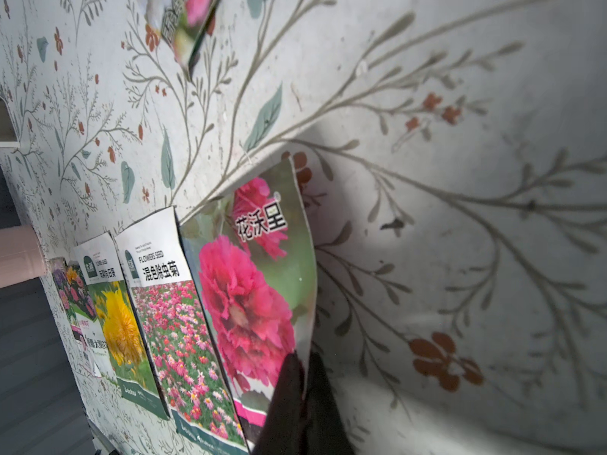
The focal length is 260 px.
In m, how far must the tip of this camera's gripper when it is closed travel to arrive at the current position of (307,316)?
0.018

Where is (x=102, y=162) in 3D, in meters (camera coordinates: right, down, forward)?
(-0.157, -0.047, 0.200)

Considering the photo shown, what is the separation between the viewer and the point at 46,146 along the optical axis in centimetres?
28.5

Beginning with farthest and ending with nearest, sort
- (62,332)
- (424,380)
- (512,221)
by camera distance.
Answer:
(62,332)
(424,380)
(512,221)

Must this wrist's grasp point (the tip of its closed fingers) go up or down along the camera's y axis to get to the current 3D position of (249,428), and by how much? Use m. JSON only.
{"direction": "down", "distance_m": 0.061}

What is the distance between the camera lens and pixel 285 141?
94 millimetres

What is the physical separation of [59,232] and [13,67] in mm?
184

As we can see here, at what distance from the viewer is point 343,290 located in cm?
9.3

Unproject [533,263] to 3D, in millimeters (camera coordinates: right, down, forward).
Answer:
(55, 8, 60)

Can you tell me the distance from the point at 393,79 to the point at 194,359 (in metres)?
0.191

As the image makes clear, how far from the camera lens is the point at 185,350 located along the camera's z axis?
183 millimetres

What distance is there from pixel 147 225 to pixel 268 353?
119mm

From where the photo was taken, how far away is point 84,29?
0.170 meters

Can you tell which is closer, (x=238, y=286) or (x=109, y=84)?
(x=238, y=286)

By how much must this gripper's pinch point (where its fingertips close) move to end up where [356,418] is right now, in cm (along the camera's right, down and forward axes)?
(2.0, 2.3, 0.8)

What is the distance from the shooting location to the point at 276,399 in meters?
0.072

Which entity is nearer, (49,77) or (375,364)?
(375,364)

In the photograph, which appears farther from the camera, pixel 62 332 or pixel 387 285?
pixel 62 332

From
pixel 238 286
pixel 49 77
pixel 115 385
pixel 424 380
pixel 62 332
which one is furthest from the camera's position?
pixel 62 332

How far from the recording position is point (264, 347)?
0.122 m

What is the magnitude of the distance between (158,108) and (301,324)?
5.12 inches

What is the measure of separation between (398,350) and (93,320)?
381 mm

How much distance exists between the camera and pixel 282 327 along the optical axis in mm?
110

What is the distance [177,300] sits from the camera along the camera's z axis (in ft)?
0.568

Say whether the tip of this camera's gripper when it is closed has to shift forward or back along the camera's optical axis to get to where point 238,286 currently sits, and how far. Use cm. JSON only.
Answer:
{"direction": "forward", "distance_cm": 2.8}

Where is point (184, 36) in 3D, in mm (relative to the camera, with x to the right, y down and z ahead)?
(-51, -76, 107)

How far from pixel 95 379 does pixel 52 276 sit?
0.170m
